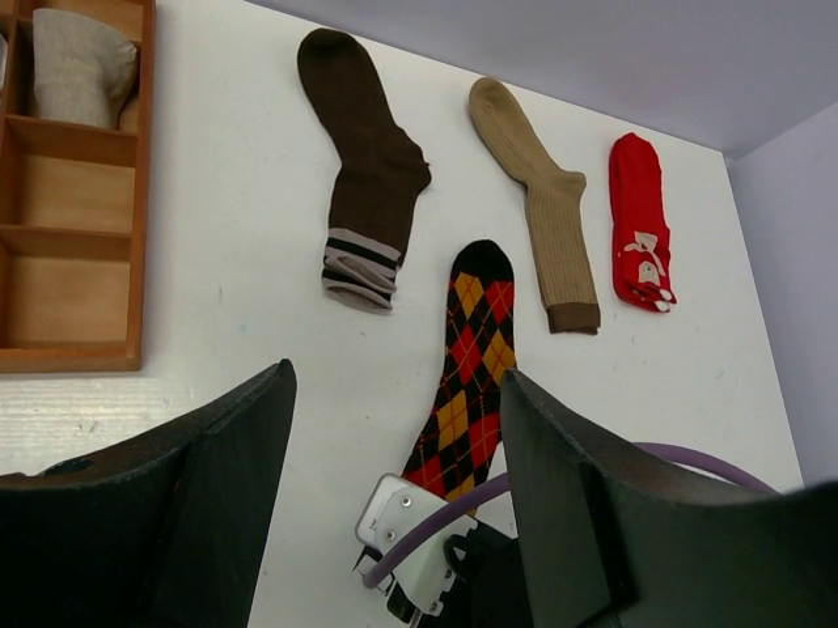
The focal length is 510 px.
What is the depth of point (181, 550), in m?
0.081
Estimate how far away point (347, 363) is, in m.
0.456
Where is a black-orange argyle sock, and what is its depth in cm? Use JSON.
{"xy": [449, 461], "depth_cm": 46.9}
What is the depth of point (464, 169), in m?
0.575
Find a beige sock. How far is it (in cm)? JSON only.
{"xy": [504, 130], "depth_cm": 60.2}
